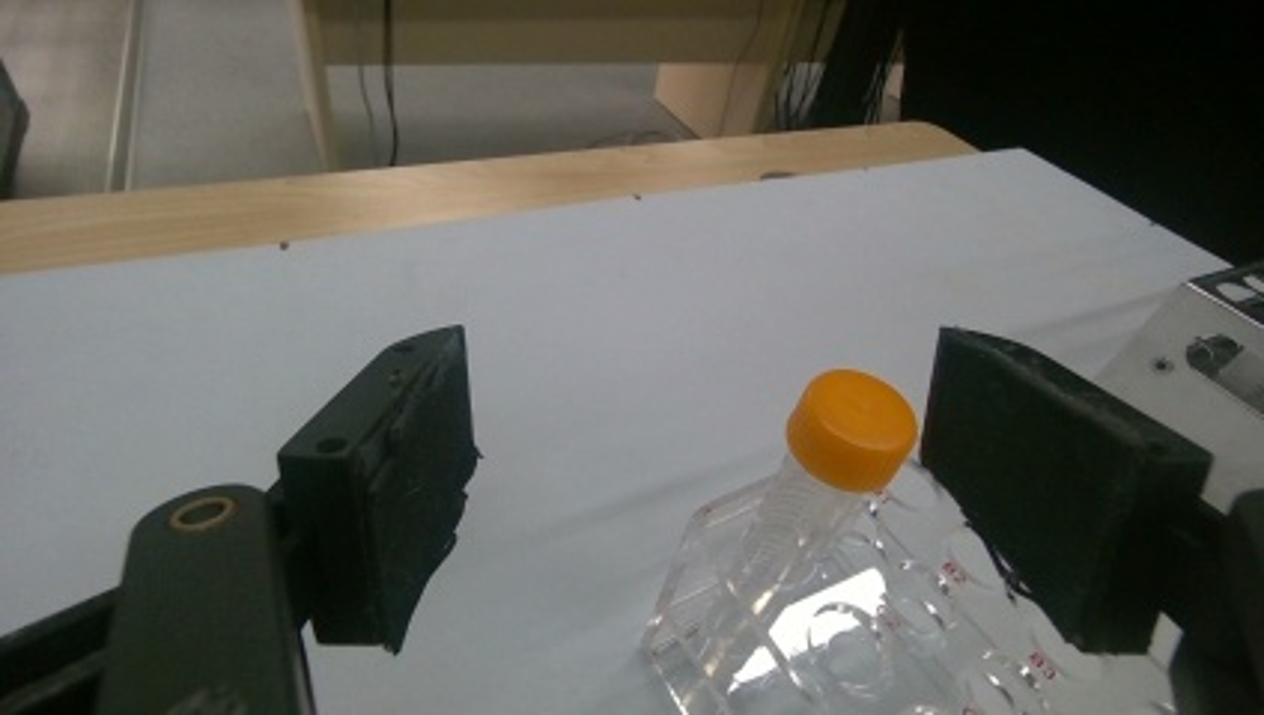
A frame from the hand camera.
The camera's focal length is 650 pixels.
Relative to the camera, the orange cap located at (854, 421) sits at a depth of 0.112 m.
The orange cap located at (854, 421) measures 0.020 m across.
